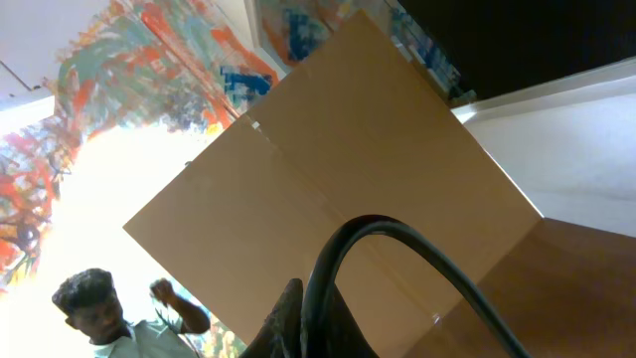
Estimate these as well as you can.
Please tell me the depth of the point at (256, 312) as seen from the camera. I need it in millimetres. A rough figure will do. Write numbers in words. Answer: eight hundred twenty-two millimetres
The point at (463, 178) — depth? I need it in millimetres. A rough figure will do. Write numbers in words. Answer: eight hundred seventy-seven millimetres
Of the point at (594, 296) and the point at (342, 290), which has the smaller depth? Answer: the point at (594, 296)
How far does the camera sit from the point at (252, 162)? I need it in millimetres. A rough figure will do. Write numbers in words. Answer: eight hundred four millimetres
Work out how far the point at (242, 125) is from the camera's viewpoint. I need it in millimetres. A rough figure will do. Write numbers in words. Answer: seven hundred ninety-seven millimetres
